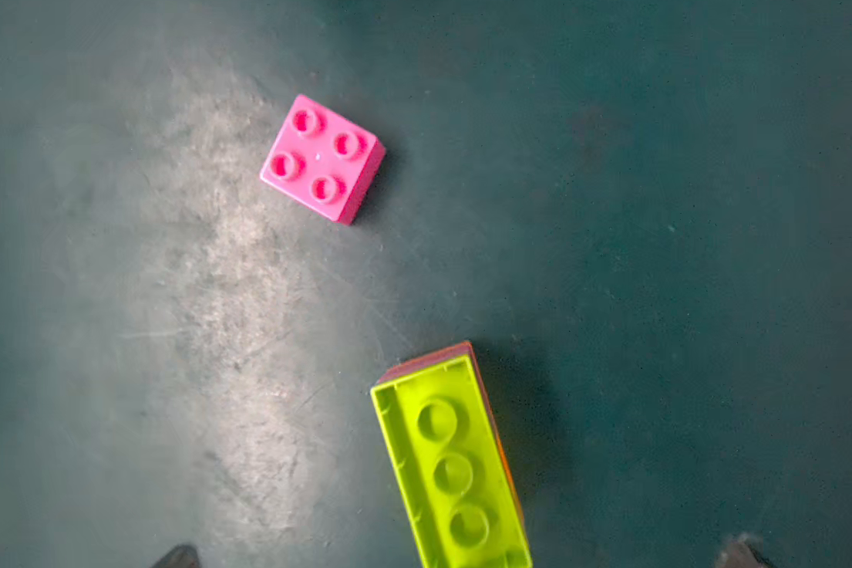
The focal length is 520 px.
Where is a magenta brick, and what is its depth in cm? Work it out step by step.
Pixel: (325, 153)
Edges: (277, 136), (368, 185)
Size in the image = sqrt((368 - 277)^2 + (185 - 136)^2) = 103 px
Physical size: about 3.6 cm
Distance = focal length * physical size / size in the image = 520 * 3.6 / 103 = 18.2 cm
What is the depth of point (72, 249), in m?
0.21
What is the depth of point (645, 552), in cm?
20.2
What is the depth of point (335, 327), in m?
0.21
